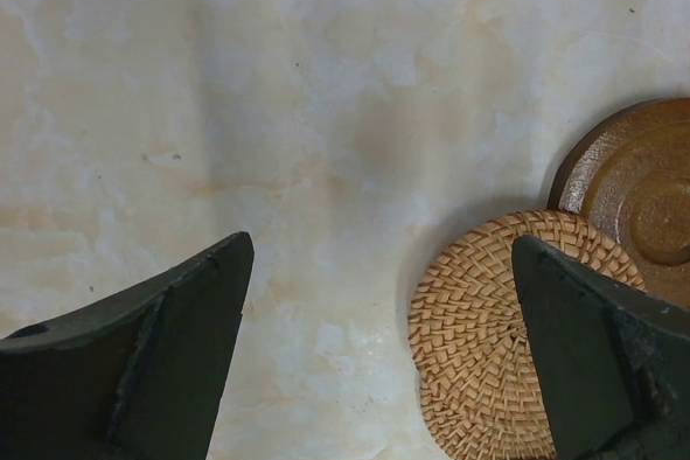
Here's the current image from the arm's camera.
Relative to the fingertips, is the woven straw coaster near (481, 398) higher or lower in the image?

lower

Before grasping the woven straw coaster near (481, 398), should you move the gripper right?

yep

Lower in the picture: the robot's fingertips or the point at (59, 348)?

the point at (59, 348)

